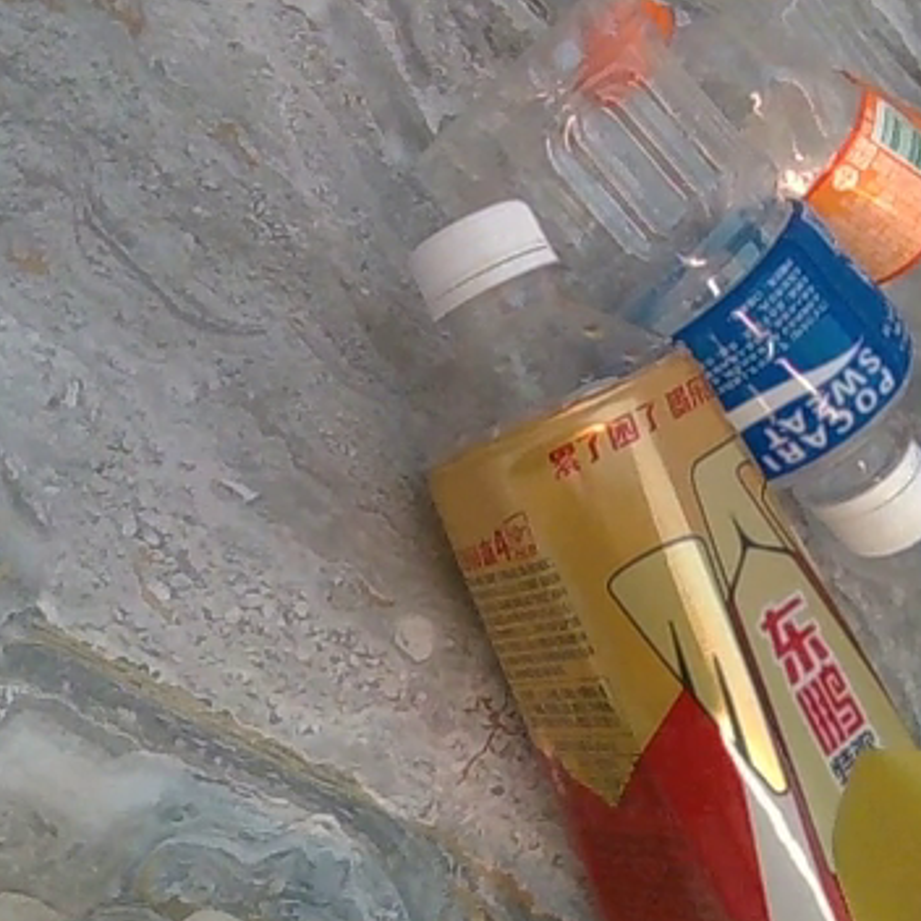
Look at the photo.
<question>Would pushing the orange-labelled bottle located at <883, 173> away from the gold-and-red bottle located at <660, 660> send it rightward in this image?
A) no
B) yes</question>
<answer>B) yes</answer>
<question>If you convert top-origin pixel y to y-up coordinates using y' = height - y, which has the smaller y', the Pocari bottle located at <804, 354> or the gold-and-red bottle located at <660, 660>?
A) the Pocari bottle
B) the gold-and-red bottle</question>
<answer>B) the gold-and-red bottle</answer>
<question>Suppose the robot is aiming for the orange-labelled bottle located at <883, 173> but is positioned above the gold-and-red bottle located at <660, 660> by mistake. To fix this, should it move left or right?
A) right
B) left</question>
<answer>A) right</answer>
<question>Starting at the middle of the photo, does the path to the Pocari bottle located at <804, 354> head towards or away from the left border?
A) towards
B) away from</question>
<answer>B) away from</answer>
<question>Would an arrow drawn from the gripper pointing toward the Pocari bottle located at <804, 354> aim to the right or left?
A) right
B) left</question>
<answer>A) right</answer>
